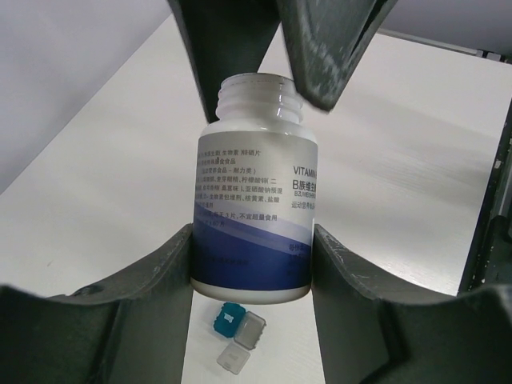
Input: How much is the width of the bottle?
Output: about 4.7 cm
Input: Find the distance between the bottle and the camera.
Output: about 11.1 cm
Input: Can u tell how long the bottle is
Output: about 8.5 cm
